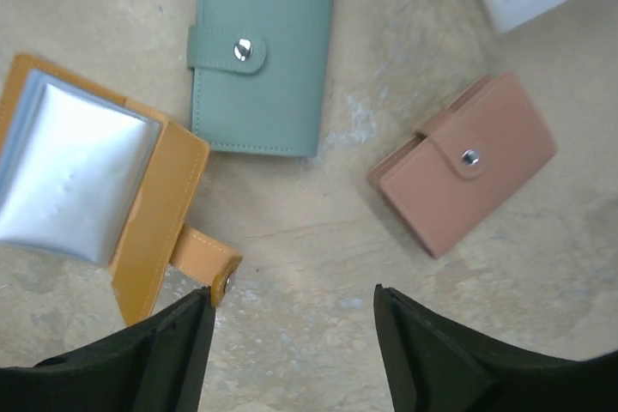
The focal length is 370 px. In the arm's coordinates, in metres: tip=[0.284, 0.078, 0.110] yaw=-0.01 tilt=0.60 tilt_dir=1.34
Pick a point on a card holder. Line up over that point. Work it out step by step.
Card holder: pixel (479, 149)
Going straight down, the gripper lands at: (270, 240)
Offset right in the picture ≈ 0.124 m
Offset up in the picture ≈ 0.060 m
Picture right, in the arm's axes = (cos(yaw), sin(yaw)) = (cos(-0.01), sin(-0.01)) = (1.000, -0.010)
Picture up, in the arm's axes = (-sin(yaw), cos(yaw)) = (0.010, 1.000)
Move = offset right * picture right + offset up * picture up = 0.124 * (1.000, -0.010) + 0.060 * (0.010, 1.000) = (0.125, 0.059) m
Goal = tip + move = (0.284, 0.078) + (0.125, 0.059) = (0.409, 0.137) m
Length of the move = sqrt(0.125^2 + 0.059^2) = 0.138 m
Lined up to begin with (within 0.02 m)? 0.138 >= 0.02, so no
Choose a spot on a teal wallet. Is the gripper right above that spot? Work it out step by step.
Teal wallet: pixel (257, 39)
Going straight down, the gripper lands at: (270, 240)
Offset right in the picture ≈ -0.009 m
Offset up in the picture ≈ 0.117 m
Picture right, in the arm's axes = (cos(yaw), sin(yaw)) = (cos(-0.01), sin(-0.01)) = (1.000, -0.010)
Picture up, in the arm's axes = (-sin(yaw), cos(yaw)) = (0.010, 1.000)
Move = offset right * picture right + offset up * picture up = -0.009 * (1.000, -0.010) + 0.117 * (0.010, 1.000) = (-0.008, 0.117) m
Goal = tip + move = (0.284, 0.078) + (-0.008, 0.117) = (0.276, 0.195) m
Length of the move = sqrt((-0.008)^2 + 0.117^2) = 0.117 m
Lined up (within 0.02 m)? 0.117 >= 0.02, so no
